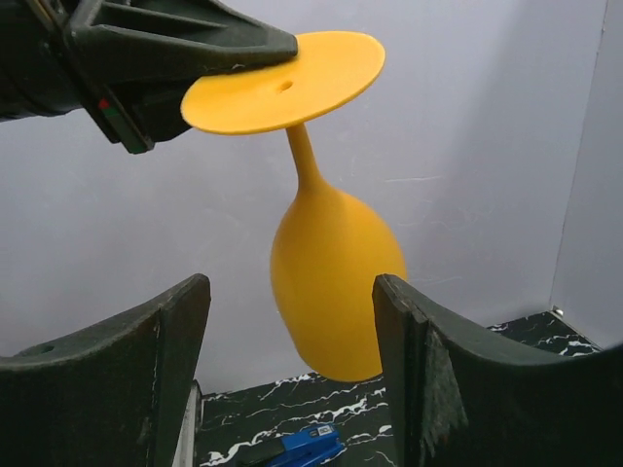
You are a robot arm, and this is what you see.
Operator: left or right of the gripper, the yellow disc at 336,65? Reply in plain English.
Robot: I'd say right.
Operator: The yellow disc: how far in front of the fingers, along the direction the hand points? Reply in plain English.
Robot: 4.9 cm from the fingertips.
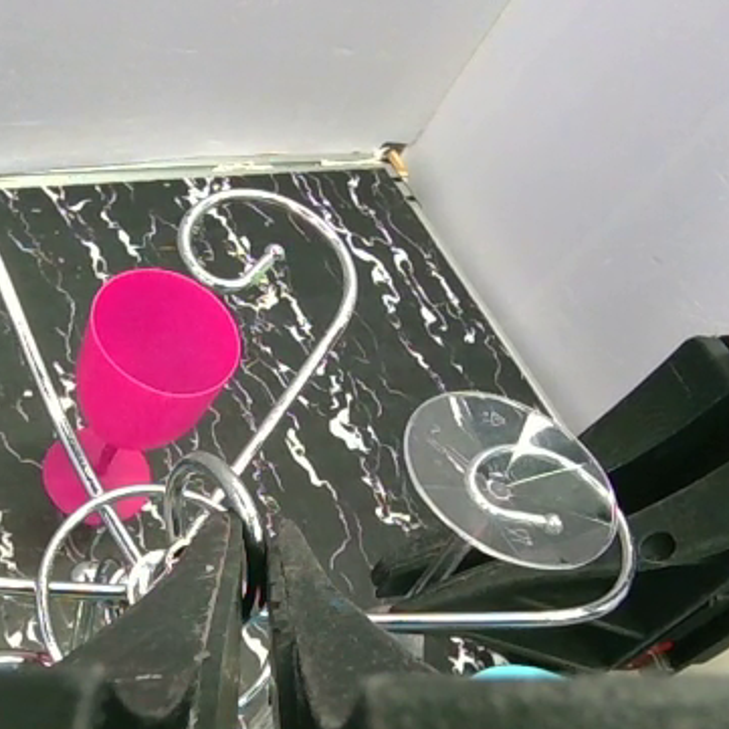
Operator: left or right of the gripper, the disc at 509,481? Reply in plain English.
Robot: I'd say right.
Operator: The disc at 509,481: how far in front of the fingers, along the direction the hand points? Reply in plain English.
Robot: 4.3 cm from the fingertips.
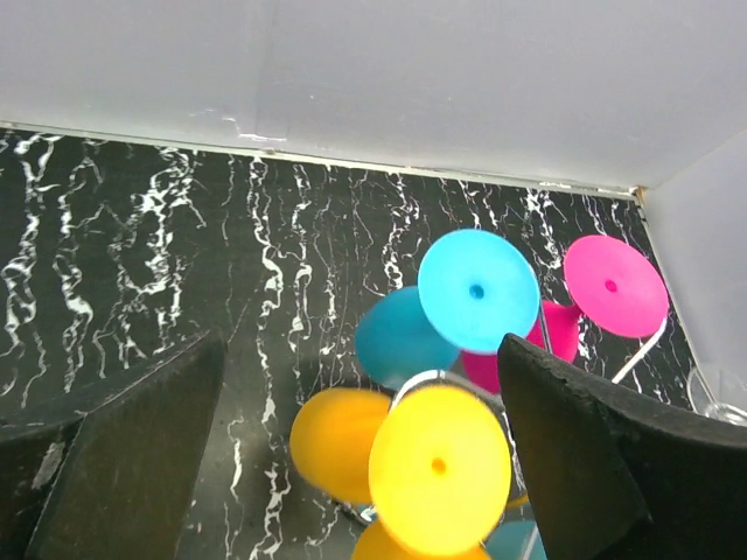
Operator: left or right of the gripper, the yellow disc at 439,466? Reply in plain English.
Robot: I'd say right.
